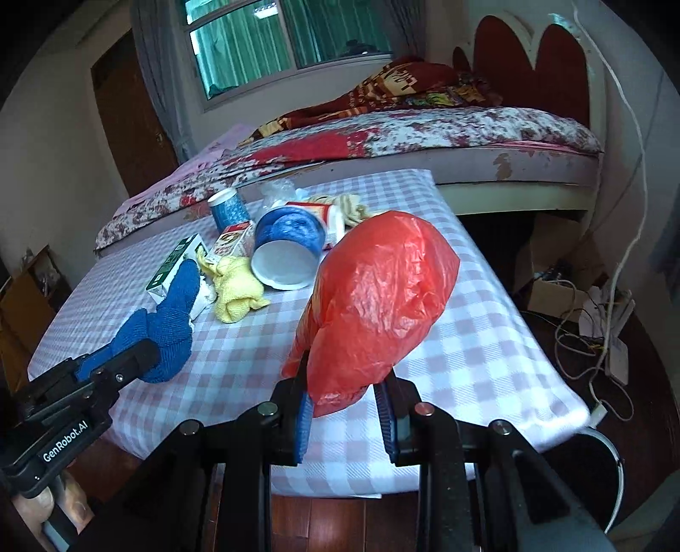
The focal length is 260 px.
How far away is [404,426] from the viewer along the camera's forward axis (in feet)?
0.24

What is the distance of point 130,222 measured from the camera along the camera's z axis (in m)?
0.65

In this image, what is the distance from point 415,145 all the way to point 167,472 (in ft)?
2.11

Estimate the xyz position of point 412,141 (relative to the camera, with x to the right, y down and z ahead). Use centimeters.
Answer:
(16.1, -34.7, 51.0)

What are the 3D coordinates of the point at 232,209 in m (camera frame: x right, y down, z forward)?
(-0.178, -0.137, 0.384)

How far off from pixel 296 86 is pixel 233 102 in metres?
0.51

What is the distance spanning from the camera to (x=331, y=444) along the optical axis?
0.482ft

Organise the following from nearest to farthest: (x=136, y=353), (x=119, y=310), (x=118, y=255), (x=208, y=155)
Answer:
(x=136, y=353)
(x=119, y=310)
(x=118, y=255)
(x=208, y=155)

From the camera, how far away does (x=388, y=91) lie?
1044mm

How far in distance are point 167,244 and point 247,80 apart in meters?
1.80

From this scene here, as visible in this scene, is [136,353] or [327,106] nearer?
[136,353]

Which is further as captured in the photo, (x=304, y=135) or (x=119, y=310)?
(x=304, y=135)

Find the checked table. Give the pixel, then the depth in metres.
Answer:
(468, 340), 0.179 metres

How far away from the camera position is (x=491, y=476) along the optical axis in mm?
49

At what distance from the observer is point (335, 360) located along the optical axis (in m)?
0.09

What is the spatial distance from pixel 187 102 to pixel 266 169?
6.194ft

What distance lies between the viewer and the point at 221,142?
4.627 ft

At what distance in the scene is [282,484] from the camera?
0.469ft
